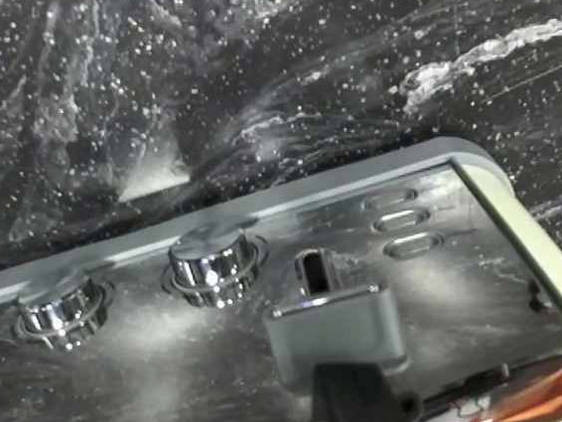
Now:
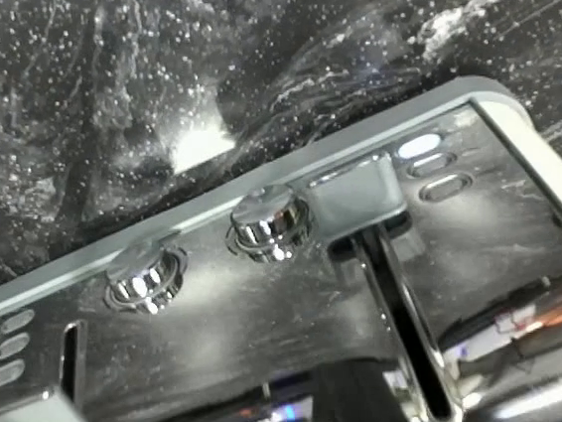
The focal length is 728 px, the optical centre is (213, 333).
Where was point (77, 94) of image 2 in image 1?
[19, 96]
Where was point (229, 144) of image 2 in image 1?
[183, 176]
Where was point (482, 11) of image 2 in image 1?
[471, 69]
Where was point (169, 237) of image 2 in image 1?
[100, 268]
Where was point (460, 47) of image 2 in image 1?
[444, 105]
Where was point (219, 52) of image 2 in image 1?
[182, 71]
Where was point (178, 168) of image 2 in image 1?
[123, 195]
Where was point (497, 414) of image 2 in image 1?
out of view
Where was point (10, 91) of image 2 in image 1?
out of view
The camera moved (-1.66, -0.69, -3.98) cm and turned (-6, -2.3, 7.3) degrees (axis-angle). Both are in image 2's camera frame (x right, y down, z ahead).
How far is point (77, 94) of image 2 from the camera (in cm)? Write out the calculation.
In image 1: (19, 96)
Lens distortion: small
Corrected for the turn = (19, 96) rotated by (6, 2.3, -7.3) degrees = (9, 38)
Parallax in x = 9 - 77 = -68 px
Pixels from centre = 9 - 213 = -204 px
Depth = (focal length * move right - pixels from centre * move ahead) / parallax = (728 * (-1.66) - (-204) * (-3.98)) / (-68) = (-1208.48 - 811.92) / (-68) = -2020.4 / (-68) = 29.7 cm
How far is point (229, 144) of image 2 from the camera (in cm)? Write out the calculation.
In image 1: (183, 176)
Lens distortion: small
Corrected for the turn = (183, 176) rotated by (6, 2.3, -7.3) degrees = (187, 98)
Parallax in y = 98 - 144 = -46 px
Pixels from centre = 98 - 333 = -235 px
Depth = (focal length * move down - pixels from centre * move ahead) / parallax = (728 * (-0.69) - (-235) * (-3.98)) / (-46) = (-502.32 - 935.3) / (-46) = -1437.62 / (-46) = 31.3 cm
